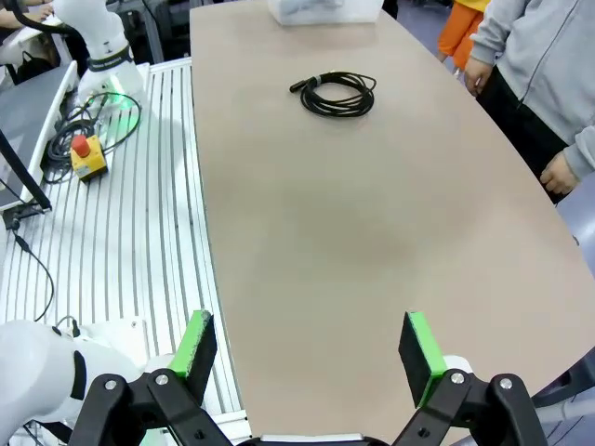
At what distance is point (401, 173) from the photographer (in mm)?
515

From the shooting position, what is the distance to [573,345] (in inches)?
14.53

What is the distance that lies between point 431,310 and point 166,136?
0.684m

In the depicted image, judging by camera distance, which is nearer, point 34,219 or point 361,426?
point 361,426

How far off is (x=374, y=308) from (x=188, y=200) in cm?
43.1

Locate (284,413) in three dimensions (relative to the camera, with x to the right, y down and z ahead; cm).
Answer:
(-1.7, 20.0, 33.2)

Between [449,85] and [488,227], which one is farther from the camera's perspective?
[449,85]

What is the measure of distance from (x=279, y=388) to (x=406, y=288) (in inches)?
7.94

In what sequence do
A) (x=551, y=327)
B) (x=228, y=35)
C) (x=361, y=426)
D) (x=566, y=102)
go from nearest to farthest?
1. (x=361, y=426)
2. (x=551, y=327)
3. (x=566, y=102)
4. (x=228, y=35)

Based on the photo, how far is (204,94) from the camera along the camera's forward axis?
23.80 inches

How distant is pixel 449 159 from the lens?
0.539 meters

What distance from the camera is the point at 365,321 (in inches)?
15.44

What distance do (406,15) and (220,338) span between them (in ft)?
11.917

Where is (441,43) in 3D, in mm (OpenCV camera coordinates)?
(925, -1237, 1834)

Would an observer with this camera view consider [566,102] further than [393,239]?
Yes

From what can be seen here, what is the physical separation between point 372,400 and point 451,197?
0.330 metres

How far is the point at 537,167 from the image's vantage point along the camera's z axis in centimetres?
71.2

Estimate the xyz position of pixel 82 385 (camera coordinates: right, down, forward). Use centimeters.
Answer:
(-25.4, 17.9, 30.5)

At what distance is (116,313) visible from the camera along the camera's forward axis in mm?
521

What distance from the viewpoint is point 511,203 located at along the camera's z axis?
49.8 centimetres

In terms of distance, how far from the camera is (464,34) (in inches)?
65.87

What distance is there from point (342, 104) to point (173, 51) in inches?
73.25

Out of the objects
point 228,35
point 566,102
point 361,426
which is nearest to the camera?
point 361,426
